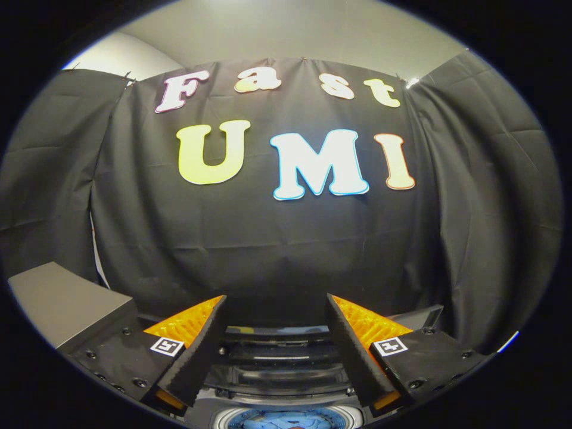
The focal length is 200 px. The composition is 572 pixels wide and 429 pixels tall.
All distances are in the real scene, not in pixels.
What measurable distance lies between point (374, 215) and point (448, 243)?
36.7 cm

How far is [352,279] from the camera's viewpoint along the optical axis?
0.756 metres

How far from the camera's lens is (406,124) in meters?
0.770

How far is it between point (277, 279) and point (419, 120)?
3.787 ft

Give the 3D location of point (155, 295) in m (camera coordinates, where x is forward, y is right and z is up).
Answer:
(0.707, -0.626, -0.437)

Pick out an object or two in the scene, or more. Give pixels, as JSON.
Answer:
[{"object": "washing machine", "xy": [282, 372]}, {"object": "pale plain ceiling", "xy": [288, 30]}]

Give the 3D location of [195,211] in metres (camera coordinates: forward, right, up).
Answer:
(0.761, -0.382, 0.019)

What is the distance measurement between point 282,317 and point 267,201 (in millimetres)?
587

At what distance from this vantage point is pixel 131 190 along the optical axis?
70.7 centimetres

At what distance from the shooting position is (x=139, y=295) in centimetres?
68.3

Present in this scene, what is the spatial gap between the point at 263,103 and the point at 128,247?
101.1cm

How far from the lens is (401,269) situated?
30.02 inches

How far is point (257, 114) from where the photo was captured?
789 millimetres

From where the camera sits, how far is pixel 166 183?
0.746 meters

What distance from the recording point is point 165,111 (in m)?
0.737
